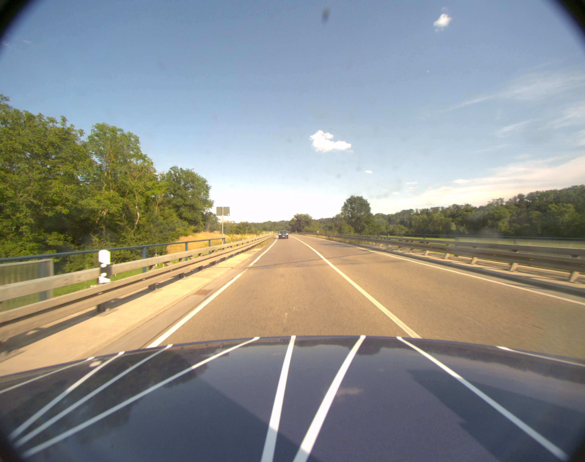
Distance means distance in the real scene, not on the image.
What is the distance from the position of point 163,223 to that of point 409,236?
118ft

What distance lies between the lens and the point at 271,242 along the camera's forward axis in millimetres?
29869

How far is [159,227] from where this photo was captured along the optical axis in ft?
110

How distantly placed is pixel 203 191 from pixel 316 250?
68.7 metres

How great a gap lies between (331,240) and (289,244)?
924cm

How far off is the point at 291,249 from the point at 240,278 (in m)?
9.11

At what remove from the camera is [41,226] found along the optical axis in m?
23.6

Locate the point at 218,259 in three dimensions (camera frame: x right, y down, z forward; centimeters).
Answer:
(-319, 113, 873)

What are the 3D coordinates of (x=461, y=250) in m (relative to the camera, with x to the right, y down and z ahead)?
(6.39, 0.65, 7.82)

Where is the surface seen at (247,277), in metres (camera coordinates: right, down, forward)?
(-1.71, 1.65, 7.64)

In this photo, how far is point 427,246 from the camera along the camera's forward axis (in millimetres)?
10153

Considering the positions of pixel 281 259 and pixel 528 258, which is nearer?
pixel 528 258

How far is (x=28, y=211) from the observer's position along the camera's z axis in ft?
61.1

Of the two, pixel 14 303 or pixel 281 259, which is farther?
pixel 281 259

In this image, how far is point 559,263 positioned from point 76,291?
392 inches

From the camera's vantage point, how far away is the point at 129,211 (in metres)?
29.5

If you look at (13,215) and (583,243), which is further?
(13,215)

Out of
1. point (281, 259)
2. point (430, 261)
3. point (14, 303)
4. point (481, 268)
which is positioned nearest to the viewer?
point (14, 303)

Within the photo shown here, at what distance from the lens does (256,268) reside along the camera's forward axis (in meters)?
9.49

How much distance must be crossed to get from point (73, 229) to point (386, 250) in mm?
35434

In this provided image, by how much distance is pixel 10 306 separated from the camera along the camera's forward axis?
8.07 feet

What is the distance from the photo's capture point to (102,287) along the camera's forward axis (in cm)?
343

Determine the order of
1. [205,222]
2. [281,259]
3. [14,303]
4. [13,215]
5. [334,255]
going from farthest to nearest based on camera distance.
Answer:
[205,222]
[13,215]
[334,255]
[281,259]
[14,303]
